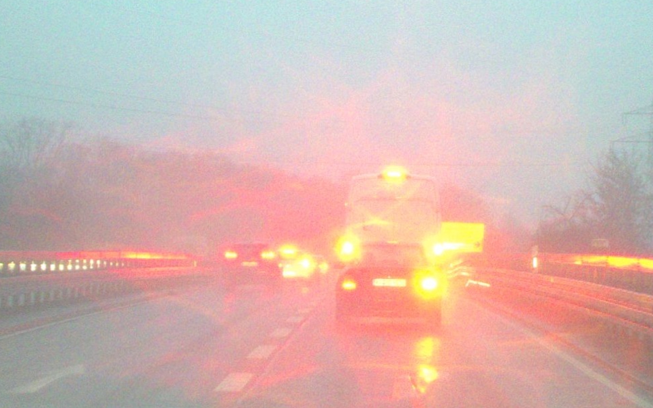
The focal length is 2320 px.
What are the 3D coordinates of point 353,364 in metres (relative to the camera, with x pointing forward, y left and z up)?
(35.21, -0.42, -2.43)

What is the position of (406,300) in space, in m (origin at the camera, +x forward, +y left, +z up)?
(35.34, -1.23, -1.46)

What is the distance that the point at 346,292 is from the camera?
1396 inches

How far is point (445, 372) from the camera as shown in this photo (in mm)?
35362

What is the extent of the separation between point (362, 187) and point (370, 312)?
1025 cm

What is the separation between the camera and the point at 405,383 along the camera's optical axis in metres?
35.3

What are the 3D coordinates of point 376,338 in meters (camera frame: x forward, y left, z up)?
(35.28, -0.77, -2.05)

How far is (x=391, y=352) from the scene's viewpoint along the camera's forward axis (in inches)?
1392

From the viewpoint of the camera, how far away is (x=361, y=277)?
35.3 meters

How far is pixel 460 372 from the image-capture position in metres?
35.4

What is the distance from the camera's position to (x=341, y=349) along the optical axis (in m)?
35.3

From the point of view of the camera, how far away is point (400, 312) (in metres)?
35.3

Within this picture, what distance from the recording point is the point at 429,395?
35.2 m
